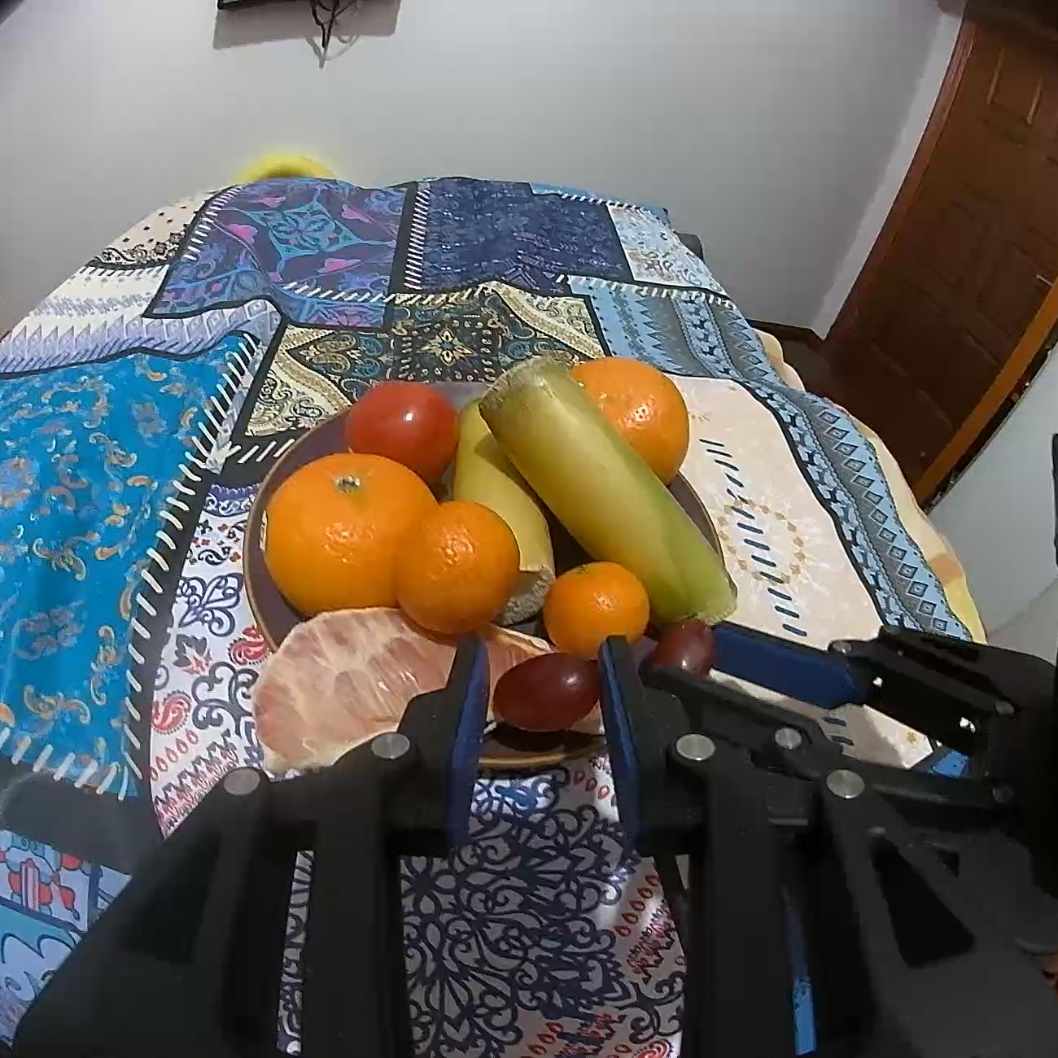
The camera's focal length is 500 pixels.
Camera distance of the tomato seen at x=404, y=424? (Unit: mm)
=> 187
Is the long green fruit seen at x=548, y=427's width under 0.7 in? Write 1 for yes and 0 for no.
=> 0
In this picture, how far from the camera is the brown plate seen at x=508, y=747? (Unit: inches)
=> 5
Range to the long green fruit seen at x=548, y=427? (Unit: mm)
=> 168
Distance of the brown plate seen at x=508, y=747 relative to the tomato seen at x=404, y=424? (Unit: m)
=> 0.12
